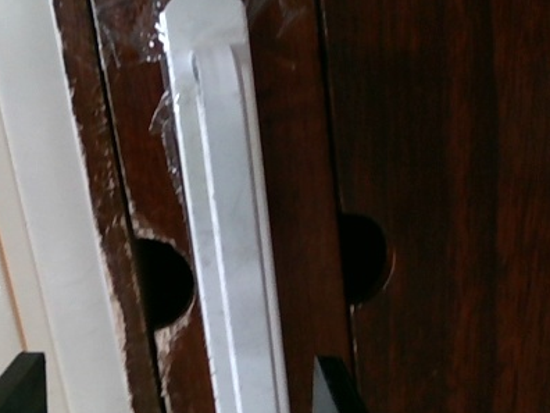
Wrist image vertical direction from the tool axis for the long white bar handle at (204,36) = up
side offset from the jaws to the long white bar handle at (204,36) (m; use signs: + is right) = +0.009
